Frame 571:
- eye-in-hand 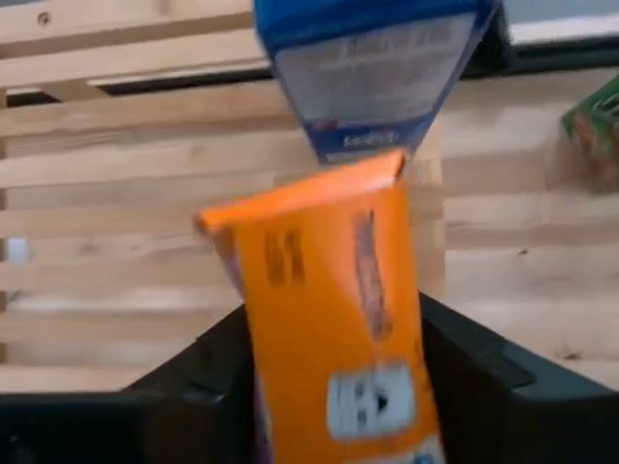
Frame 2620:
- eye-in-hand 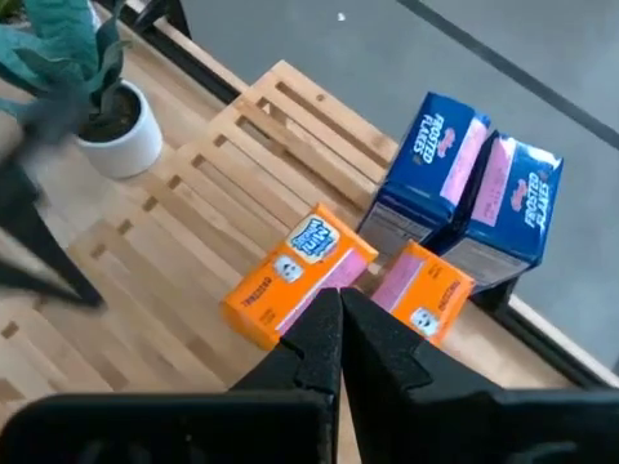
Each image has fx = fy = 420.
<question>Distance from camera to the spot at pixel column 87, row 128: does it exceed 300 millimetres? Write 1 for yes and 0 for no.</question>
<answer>1</answer>
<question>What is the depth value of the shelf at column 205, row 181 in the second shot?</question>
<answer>350 millimetres.</answer>
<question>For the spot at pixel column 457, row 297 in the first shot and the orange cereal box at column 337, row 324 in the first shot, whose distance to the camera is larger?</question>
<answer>The spot at pixel column 457, row 297 in the first shot.</answer>
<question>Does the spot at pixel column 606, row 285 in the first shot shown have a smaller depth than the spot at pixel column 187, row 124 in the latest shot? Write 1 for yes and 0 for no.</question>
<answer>1</answer>
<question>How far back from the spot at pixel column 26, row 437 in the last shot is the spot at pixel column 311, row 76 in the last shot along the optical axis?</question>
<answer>1606 millimetres.</answer>
